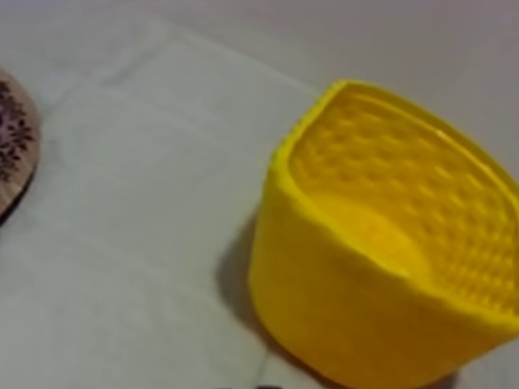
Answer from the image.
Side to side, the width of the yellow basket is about 15.6 cm.
